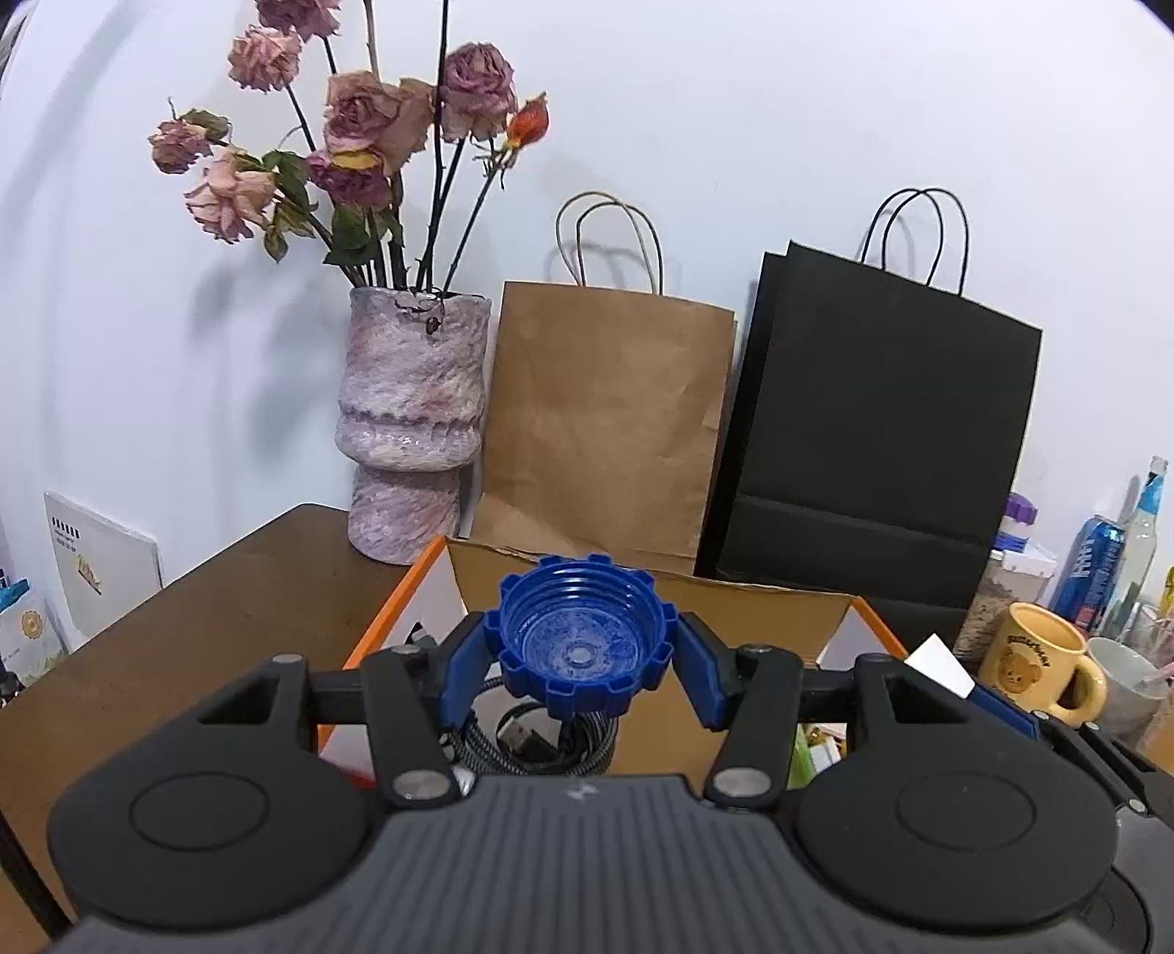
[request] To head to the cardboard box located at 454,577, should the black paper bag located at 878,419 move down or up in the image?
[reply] down
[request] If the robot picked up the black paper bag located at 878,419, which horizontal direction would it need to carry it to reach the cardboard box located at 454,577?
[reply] left
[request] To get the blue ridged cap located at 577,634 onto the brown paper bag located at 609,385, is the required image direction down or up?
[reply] up
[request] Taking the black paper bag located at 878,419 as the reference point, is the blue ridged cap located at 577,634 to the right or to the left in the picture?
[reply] left
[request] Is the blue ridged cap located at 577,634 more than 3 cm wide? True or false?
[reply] true
